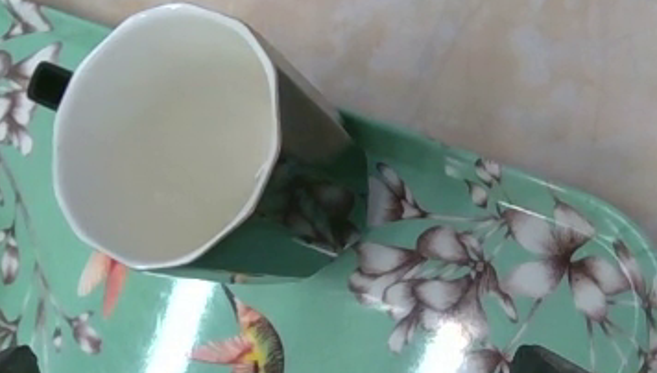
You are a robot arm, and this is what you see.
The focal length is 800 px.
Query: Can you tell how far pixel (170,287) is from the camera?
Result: About 36.5 cm from the camera.
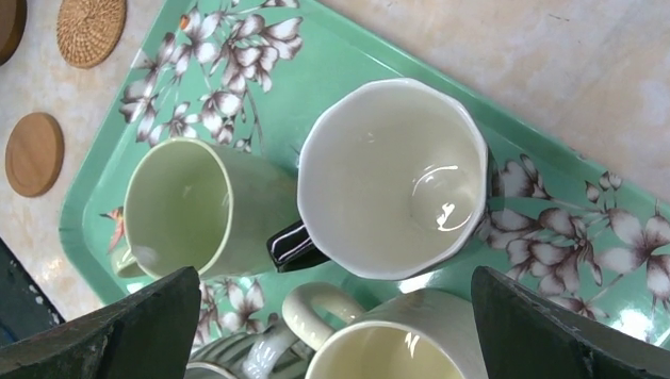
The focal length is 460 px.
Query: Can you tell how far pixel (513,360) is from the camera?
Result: About 11.2 cm from the camera.
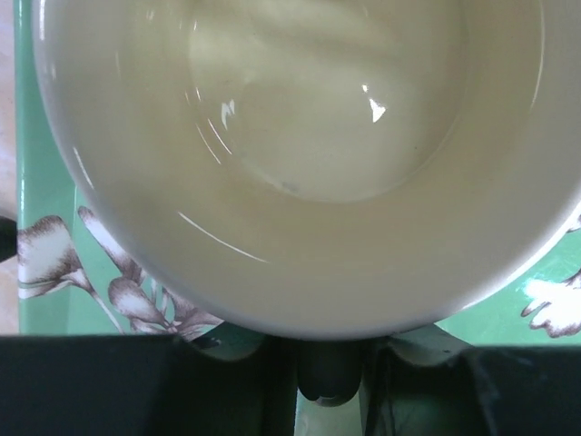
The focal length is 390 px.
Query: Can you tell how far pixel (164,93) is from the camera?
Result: About 11.1 cm from the camera.
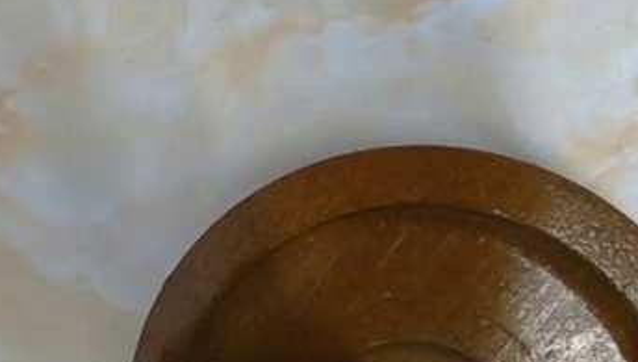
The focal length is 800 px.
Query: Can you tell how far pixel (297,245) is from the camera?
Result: About 14.7 cm from the camera.
